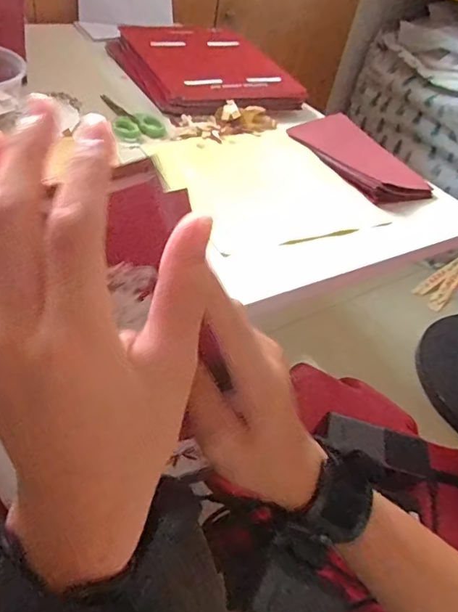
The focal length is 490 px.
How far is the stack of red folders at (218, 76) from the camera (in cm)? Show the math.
Edges: (108, 44), (305, 100)
True size ≈ 31.3 cm
Size in pixels = √((305 - 108)² + (100 - 44)²) = 205 px
Distance = focal length · true size / size in pixels = 490 · 31.3 / 205 = 74.8 cm
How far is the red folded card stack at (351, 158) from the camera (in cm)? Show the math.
Edges: (287, 130), (432, 196)
True size ≈ 20.0 cm
Size in pixels = √((432 - 287)² + (196 - 130)²) = 159 px
Distance = focal length · true size / size in pixels = 490 · 20.0 / 159 = 61.6 cm
